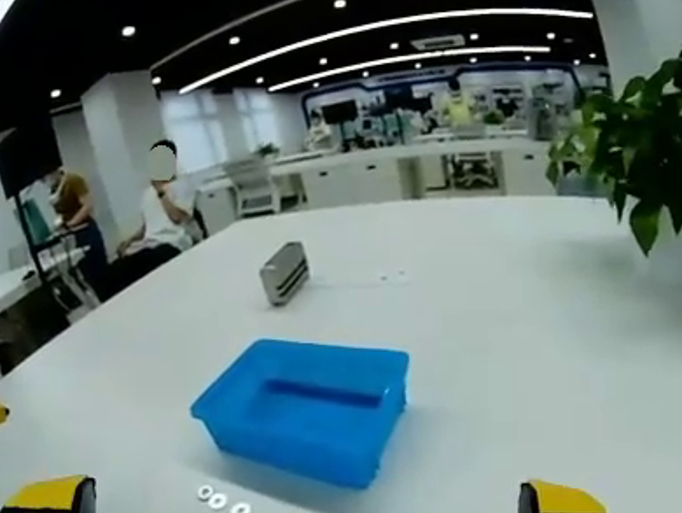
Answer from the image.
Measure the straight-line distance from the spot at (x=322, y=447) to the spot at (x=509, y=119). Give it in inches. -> Looks like 219.3 inches.
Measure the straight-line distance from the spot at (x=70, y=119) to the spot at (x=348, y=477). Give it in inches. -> Looks like 208.3 inches.
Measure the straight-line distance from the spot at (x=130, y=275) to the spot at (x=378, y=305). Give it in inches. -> Looks like 82.7 inches.
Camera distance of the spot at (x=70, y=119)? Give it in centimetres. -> 365.1 centimetres from the camera.
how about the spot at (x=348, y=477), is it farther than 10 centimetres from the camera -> Yes
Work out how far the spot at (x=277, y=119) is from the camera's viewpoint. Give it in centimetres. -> I'd estimate 595.8 centimetres.
